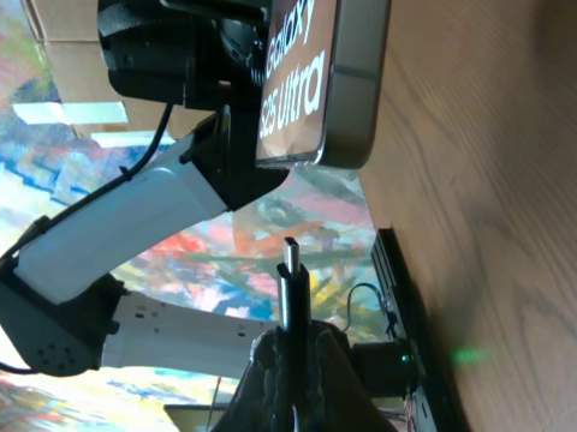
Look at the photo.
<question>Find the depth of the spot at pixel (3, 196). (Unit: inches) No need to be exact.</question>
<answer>The depth is 39 in.</answer>
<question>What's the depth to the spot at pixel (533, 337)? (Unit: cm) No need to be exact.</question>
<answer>29 cm from the camera.</answer>
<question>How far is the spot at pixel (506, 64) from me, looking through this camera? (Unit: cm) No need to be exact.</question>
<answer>Estimated at 31 cm.</answer>
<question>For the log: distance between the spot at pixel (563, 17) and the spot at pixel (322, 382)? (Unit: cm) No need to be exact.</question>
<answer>Looks like 30 cm.</answer>
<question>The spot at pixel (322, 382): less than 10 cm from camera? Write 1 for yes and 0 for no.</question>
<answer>1</answer>
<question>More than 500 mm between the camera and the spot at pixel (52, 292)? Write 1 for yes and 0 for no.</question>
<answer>0</answer>
